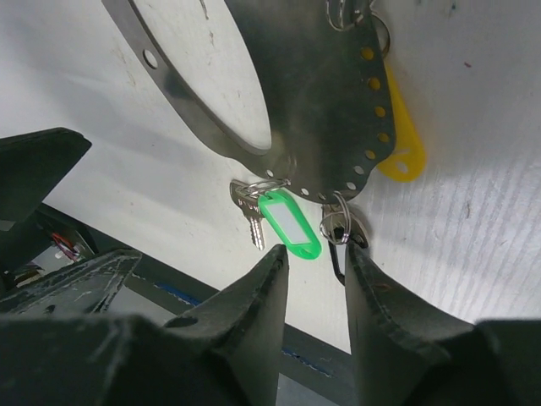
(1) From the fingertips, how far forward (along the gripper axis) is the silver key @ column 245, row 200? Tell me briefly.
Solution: Around 1.9 inches forward.
